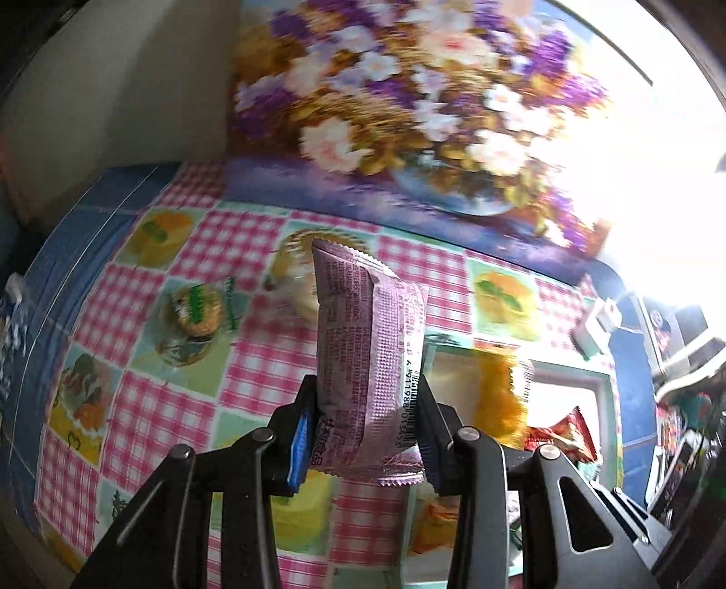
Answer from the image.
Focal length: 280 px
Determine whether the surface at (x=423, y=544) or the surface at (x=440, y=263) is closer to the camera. the surface at (x=423, y=544)
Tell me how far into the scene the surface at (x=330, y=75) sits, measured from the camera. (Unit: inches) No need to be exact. 9 inches
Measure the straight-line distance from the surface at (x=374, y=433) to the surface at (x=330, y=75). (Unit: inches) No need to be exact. 14 inches
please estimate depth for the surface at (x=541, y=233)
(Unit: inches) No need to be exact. 13 inches
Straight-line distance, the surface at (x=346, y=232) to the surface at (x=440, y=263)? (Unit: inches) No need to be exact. 5 inches
